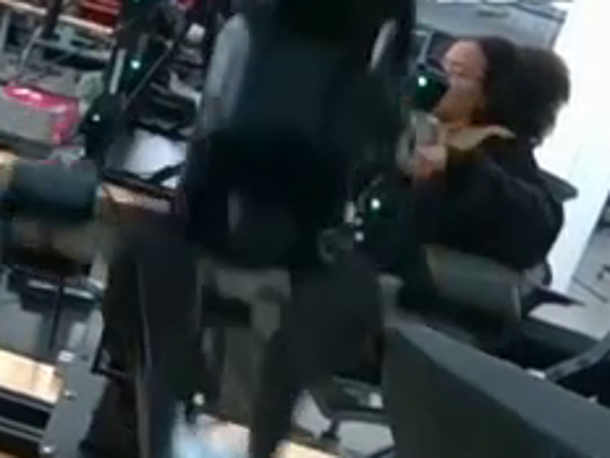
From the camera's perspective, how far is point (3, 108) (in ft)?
6.38

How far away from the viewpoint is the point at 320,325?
309mm

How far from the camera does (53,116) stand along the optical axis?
1.94m

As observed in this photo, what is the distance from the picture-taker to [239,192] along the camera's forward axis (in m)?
0.31

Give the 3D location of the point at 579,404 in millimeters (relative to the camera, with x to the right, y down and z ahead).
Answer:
(26, 17, 90)

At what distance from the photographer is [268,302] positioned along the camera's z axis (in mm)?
305

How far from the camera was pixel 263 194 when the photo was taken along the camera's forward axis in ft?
1.01

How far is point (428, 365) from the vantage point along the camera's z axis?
0.329ft

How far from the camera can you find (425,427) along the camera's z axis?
101 millimetres

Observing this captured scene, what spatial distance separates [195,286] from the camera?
307mm
